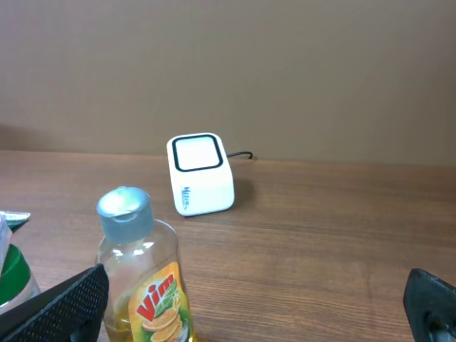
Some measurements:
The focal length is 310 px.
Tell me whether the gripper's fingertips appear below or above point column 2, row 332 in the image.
above
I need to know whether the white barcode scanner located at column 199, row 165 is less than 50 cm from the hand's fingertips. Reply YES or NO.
YES
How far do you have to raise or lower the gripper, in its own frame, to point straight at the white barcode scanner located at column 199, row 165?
down by 11.5 cm
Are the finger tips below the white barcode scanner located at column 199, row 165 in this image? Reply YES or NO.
YES
